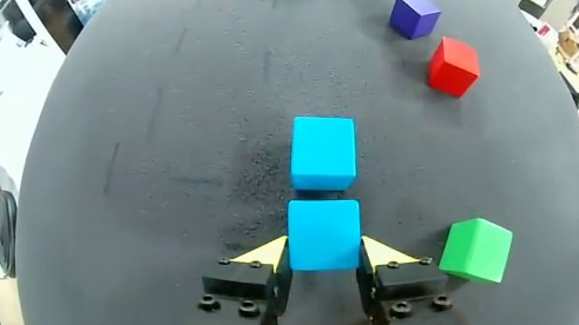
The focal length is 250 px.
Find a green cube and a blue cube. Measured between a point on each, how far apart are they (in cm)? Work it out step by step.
Green cube: pixel (475, 252), depth ≈ 10.2 cm
Blue cube: pixel (324, 226), depth ≈ 10.1 cm
Offset in the image plane ≈ 8.1 cm
Depth offset = 10.2 − 10.1 = 0.1 cm
Straight-line distance = √(offset in the image plane² + depth offset²) = √(8.1² + 0.1²) = 8.1 cm
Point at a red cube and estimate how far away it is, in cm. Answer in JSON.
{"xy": [455, 70], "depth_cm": 15.5}
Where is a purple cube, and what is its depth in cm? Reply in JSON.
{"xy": [415, 14], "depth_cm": 17.6}
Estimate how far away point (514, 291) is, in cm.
11.6
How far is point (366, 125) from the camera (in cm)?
16.0
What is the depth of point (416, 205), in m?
0.141
